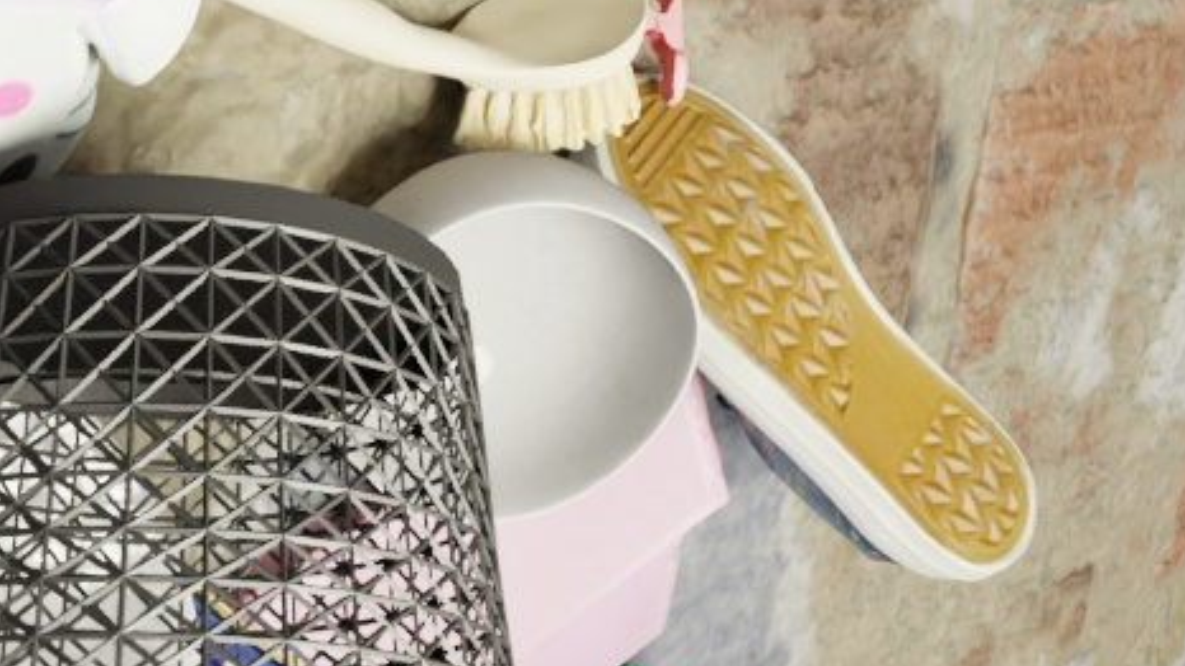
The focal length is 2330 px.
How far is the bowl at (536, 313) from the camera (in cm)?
80.5
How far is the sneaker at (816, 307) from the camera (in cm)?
89.1
